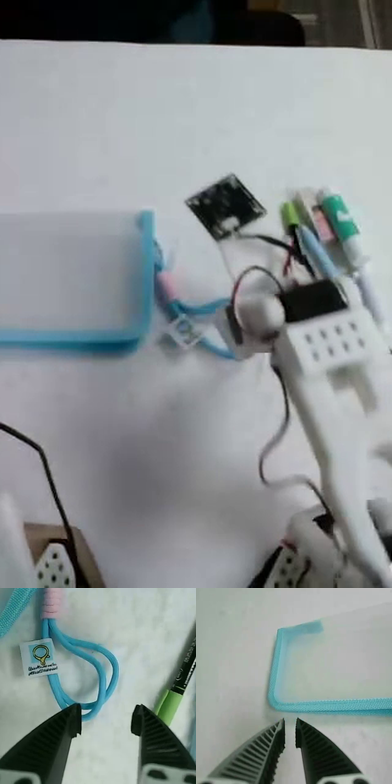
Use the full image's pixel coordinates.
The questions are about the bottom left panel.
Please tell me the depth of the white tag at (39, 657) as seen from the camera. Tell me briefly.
The white tag at (39, 657) sits 17.0 centimeters from the camera.

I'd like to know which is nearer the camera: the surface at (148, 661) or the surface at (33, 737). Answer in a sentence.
The surface at (148, 661) and the surface at (33, 737) differ in depth, and the closer of them is the surface at (33, 737).

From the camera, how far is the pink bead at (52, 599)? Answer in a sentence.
In this image, the depth of the pink bead at (52, 599) is roughly 16.6 centimeters.

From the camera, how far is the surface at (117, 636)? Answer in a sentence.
In camera coordinates, the surface at (117, 636) has a depth of 18.1 centimeters.

